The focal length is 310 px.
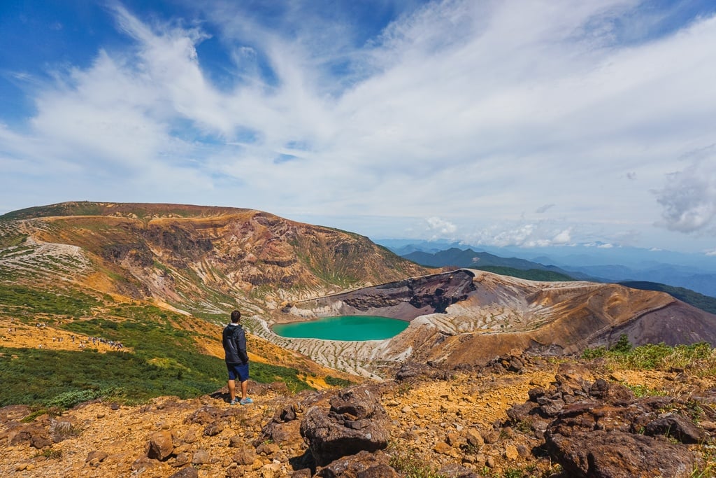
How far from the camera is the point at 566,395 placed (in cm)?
755

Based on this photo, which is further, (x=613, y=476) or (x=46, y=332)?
(x=46, y=332)

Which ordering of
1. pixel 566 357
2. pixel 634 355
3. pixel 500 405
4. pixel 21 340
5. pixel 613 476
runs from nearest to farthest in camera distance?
pixel 613 476, pixel 500 405, pixel 634 355, pixel 566 357, pixel 21 340

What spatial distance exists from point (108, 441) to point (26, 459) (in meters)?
1.55

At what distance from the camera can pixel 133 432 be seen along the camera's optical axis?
8.66m

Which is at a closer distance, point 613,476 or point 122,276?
point 613,476

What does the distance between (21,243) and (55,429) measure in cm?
8171

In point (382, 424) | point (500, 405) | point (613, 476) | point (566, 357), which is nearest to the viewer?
point (613, 476)

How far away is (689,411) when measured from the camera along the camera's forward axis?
536 centimetres

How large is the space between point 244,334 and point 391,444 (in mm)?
5813

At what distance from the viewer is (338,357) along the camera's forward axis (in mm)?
77438

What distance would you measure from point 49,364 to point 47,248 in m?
66.3

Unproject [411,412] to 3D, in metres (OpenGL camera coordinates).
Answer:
(1.36, -4.42, -7.98)

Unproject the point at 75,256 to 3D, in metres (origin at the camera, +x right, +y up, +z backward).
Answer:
(-55.52, -3.44, -61.69)

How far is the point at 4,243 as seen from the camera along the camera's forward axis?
65.6 meters

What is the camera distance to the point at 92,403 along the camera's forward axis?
11.0 m

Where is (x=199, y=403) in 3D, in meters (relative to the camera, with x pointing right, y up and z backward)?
(-5.31, -5.51, -10.52)

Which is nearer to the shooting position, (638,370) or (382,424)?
(382,424)

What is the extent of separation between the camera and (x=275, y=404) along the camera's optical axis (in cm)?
952

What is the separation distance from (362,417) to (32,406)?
39.3 ft

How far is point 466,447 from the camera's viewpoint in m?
6.12

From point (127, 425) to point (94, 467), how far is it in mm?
2723

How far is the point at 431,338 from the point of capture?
253 feet
